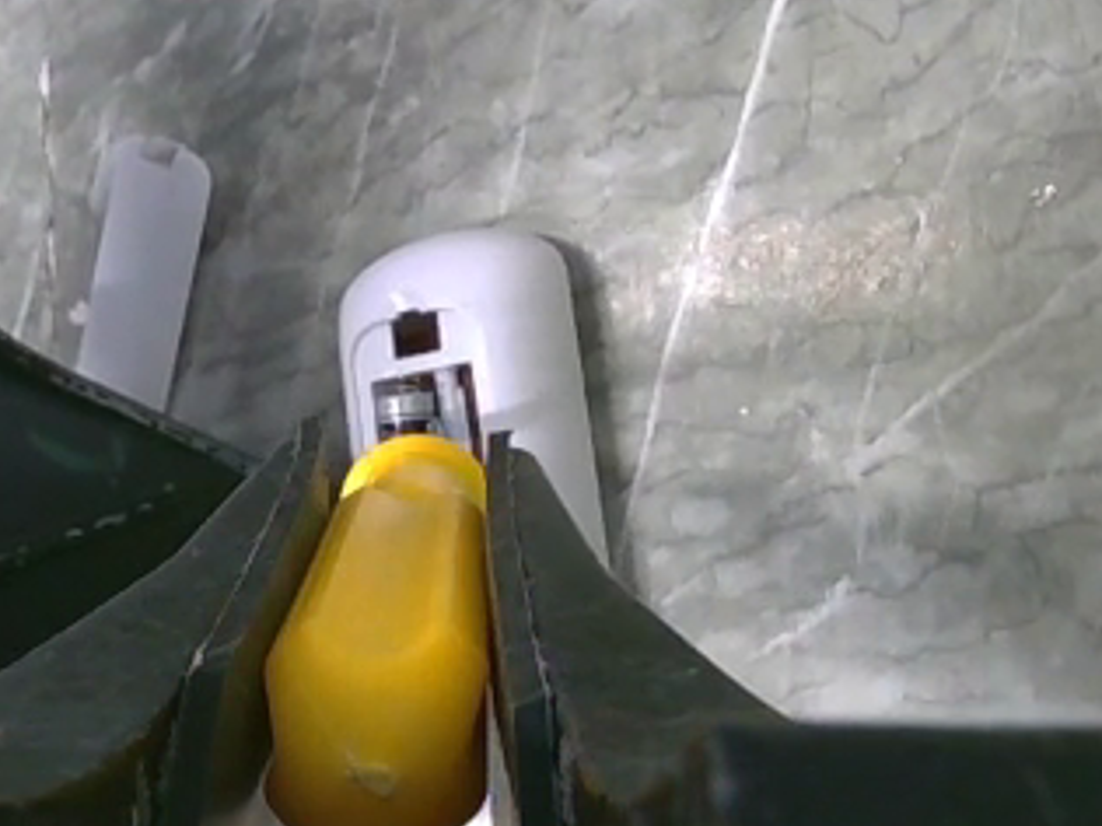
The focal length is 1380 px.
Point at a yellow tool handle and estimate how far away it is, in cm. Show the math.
Position in the image: (379, 670)
Opposite edges: (278, 642), (488, 642)
Size in the image = 488 - 278 = 210 px
Actual size ~ 1.4 cm
Depth = focal length * actual size / size in the image = 1380 * 1.4 / 210 = 9.2 cm
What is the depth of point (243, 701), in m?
0.08
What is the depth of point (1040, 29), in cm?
20.5
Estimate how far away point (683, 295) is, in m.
0.23
